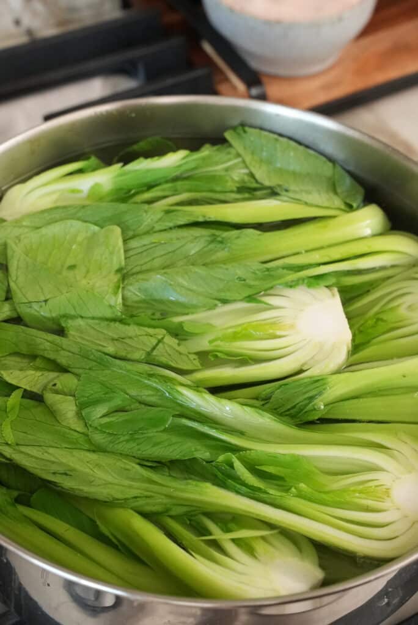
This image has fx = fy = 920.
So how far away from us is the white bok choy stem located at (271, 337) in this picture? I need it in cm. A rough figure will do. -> 55 cm
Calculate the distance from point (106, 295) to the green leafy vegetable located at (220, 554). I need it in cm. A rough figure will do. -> 16 cm
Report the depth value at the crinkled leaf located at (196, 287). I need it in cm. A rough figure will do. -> 54 cm
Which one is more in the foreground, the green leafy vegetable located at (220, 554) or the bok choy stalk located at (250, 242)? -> The green leafy vegetable
